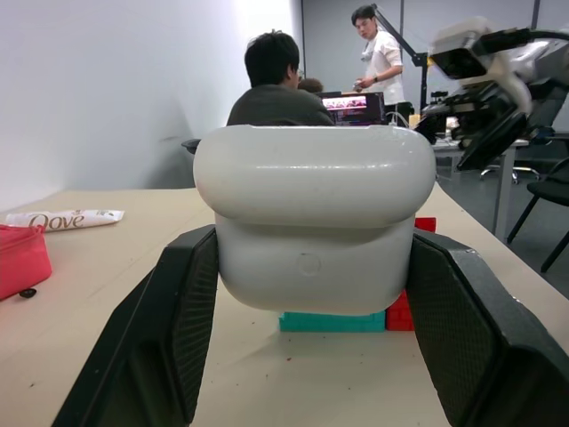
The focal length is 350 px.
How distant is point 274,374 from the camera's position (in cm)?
22.7

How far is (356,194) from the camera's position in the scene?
75mm

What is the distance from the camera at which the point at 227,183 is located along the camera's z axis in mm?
79

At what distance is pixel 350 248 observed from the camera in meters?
0.08

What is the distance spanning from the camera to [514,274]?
0.33 metres

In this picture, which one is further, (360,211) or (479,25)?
(479,25)

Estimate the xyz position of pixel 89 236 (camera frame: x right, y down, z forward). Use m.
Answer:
(-0.299, 0.035, 0.529)

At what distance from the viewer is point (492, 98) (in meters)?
0.27

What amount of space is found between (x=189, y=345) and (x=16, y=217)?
56.4 centimetres

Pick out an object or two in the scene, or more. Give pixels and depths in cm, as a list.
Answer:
- case (311, 222): 7.9 cm

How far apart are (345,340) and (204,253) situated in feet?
0.67

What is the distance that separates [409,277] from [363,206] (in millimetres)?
30

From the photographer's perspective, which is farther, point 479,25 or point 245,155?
point 479,25

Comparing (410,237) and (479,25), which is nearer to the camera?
(410,237)

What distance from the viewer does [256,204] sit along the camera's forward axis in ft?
0.26

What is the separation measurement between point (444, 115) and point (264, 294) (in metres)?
0.28

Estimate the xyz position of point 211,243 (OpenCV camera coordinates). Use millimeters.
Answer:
(-18, 8, 88)

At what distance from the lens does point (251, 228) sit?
8.6 centimetres
